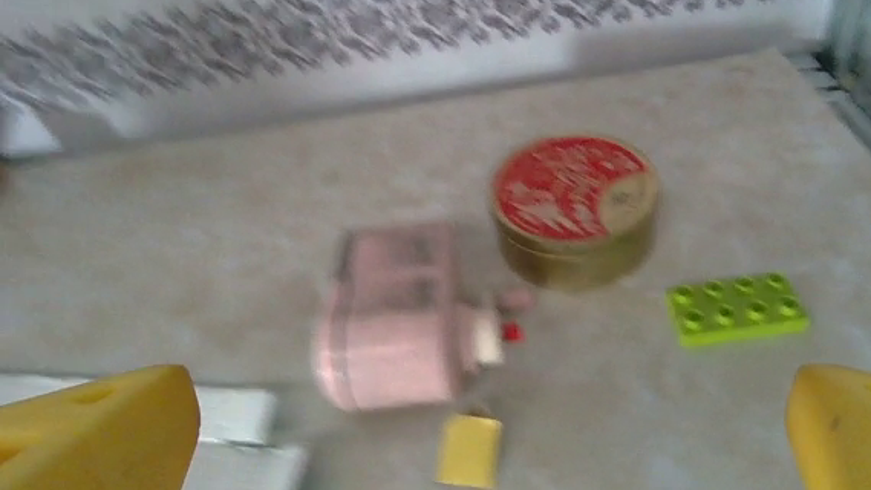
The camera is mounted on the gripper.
Physically, between the red-lidded tin located at [573, 196] and the small yellow block located at [470, 438], the wider object is the red-lidded tin.
The pink toy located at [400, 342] sits, compared with the red-lidded tin located at [573, 196], to the left in the photo.
Toward the red-lidded tin located at [573, 196], the small yellow block located at [470, 438] must move in the image in this vertical direction: up.
Toward the red-lidded tin located at [573, 196], the pink toy must move in the image in this vertical direction: up.
